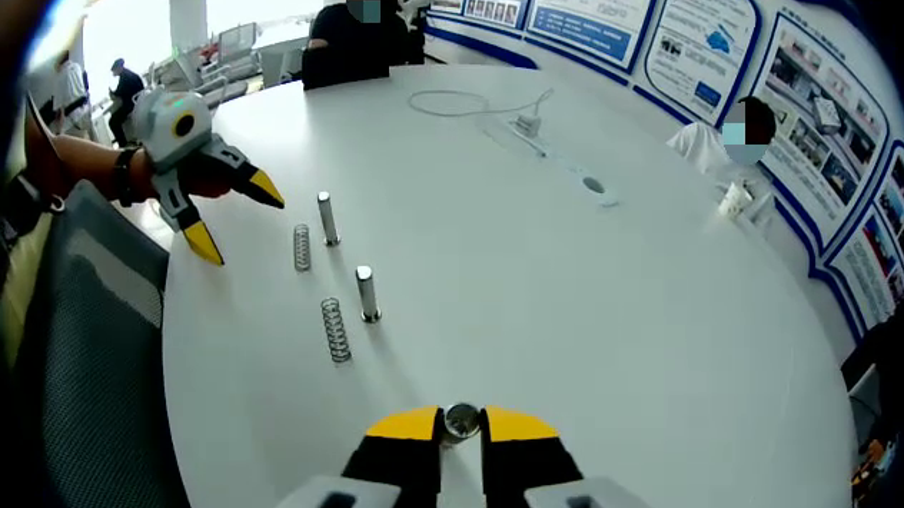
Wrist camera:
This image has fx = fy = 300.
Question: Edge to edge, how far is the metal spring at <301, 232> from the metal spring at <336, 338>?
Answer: 0.042 m.

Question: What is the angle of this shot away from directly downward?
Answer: 42 degrees.

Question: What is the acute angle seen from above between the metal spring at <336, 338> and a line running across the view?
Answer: 67 degrees.

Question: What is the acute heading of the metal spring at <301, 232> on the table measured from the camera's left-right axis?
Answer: 68 degrees.

